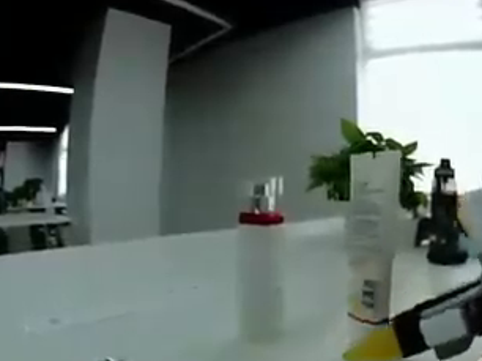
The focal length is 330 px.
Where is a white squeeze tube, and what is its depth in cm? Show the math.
Position in the image: (374, 212)
Endpoints: (347, 245), (394, 248)
Size in pixels = √((394 - 347)² + (248 - 245)²) = 47 px
True size ≈ 4.1 cm
Distance = focal length × true size / size in pixels = 330 × 4.1 / 47 = 28.8 cm
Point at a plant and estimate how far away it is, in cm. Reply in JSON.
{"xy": [331, 169], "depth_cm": 100.5}
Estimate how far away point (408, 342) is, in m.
0.216
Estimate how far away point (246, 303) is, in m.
0.338
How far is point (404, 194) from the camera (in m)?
0.913
